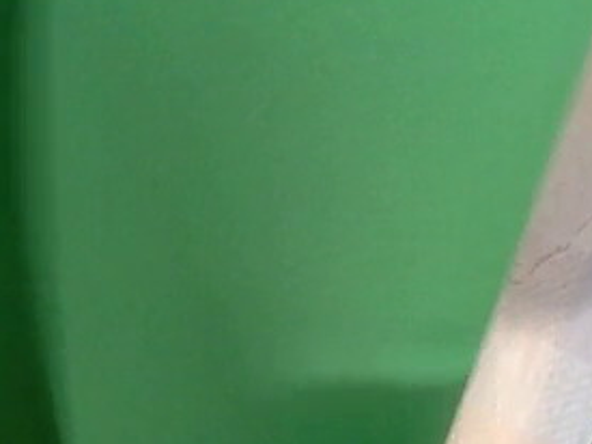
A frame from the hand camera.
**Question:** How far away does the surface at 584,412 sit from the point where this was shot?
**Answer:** roughly 208mm

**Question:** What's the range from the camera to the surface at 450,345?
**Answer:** roughly 132mm

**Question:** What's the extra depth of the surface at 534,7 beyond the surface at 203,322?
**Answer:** roughly 34mm

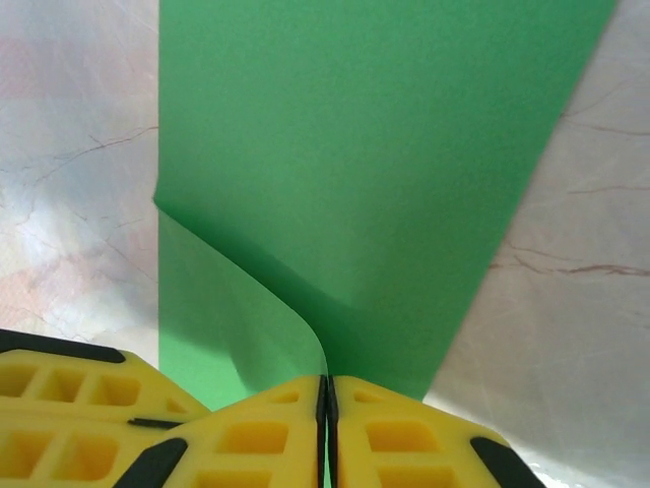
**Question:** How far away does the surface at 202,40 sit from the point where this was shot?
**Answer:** roughly 98mm

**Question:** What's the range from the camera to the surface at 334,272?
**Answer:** roughly 99mm

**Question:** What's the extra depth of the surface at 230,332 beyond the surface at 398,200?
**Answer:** roughly 44mm

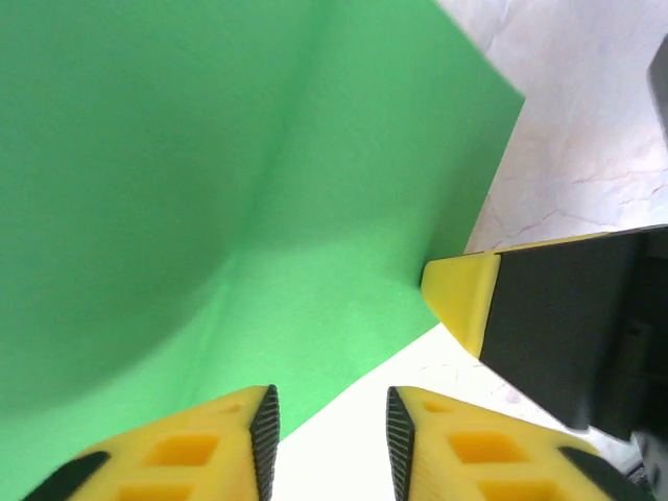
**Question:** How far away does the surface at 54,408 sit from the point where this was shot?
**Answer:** roughly 112mm

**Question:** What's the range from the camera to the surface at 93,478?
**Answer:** roughly 57mm

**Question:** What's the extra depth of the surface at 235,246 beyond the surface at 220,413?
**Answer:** roughly 49mm

